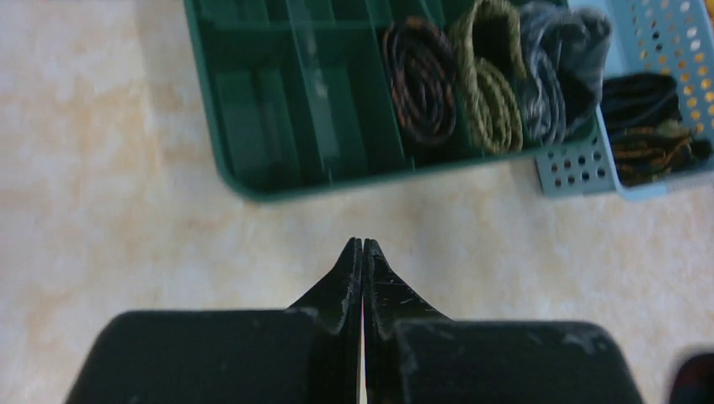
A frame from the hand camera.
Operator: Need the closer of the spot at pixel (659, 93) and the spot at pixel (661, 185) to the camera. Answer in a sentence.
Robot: The spot at pixel (661, 185) is the nearer one.
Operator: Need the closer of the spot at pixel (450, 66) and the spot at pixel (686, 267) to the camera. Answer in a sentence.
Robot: The spot at pixel (450, 66) is the nearer one.
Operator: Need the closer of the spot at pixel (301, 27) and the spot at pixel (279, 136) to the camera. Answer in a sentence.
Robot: The spot at pixel (301, 27) is the nearer one.
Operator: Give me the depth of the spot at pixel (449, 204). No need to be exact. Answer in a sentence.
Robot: I'd say 13 inches.
